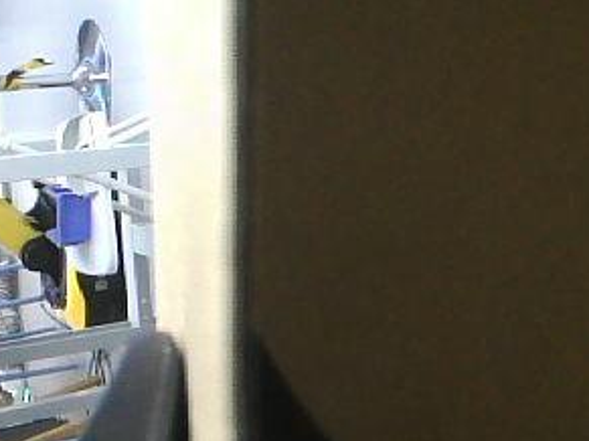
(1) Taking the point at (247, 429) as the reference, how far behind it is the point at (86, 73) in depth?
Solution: 359 cm
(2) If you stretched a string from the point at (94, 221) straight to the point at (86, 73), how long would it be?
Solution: 141 cm
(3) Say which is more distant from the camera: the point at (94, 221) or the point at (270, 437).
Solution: the point at (94, 221)
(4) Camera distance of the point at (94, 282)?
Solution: 291 cm
